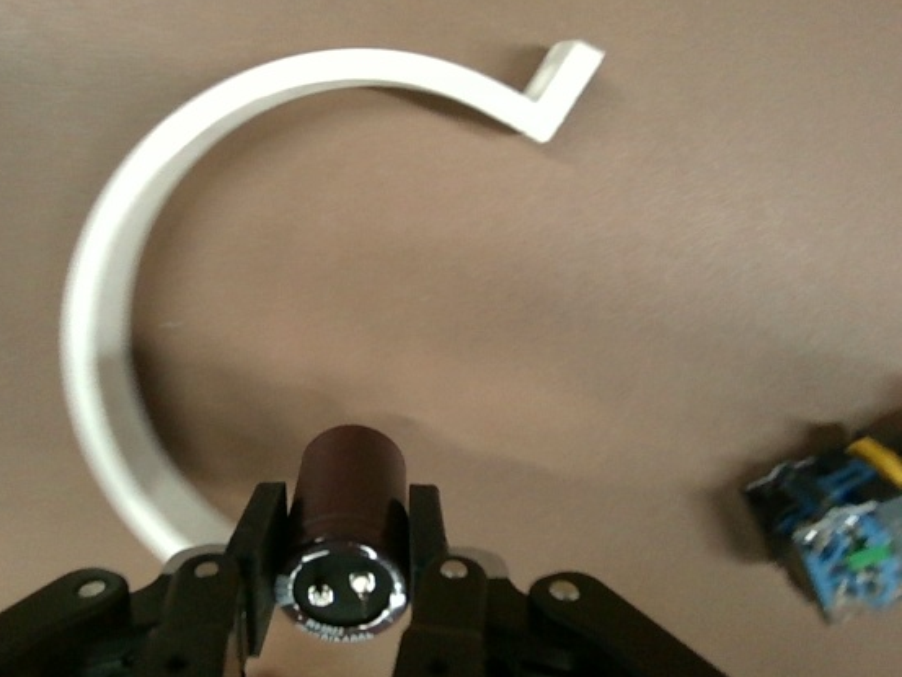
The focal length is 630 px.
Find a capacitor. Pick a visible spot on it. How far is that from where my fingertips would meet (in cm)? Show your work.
Where the fingertips would meet: pixel (345, 544), depth ≈ 16.4 cm
Capacitor: pixel (341, 588), depth ≈ 12.8 cm
Forward = object depth − fingertip depth = 12.8 − 16.4 = -3.6 cm
Right of the fingertips ≈ 0.1 cm
Down from the fingertips ≈ -0.5 cm
Distance = √(forward² + right² + down²) = √((-3.6)² + 0.1² + (-0.5)²) = 3.6 cm
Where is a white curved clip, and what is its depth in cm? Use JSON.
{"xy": [157, 503], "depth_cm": 17.9}
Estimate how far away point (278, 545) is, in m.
0.147
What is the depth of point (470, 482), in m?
0.199
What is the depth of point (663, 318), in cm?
18.9
